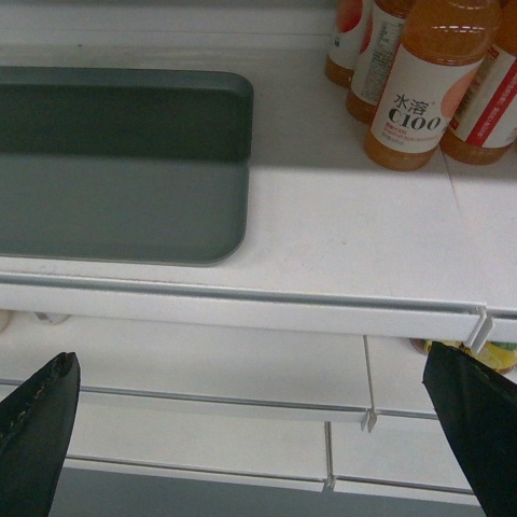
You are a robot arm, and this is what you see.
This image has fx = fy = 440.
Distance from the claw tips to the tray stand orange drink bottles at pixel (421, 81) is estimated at 31.3 cm.
